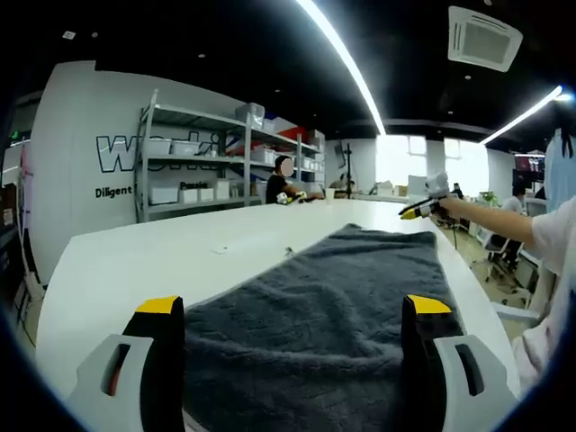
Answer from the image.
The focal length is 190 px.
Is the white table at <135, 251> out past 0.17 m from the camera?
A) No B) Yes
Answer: B
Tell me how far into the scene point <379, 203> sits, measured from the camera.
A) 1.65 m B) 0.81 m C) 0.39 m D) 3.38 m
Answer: A
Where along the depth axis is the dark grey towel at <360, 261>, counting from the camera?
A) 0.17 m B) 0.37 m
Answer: B
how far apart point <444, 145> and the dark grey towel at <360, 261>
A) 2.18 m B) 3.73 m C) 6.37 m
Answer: C
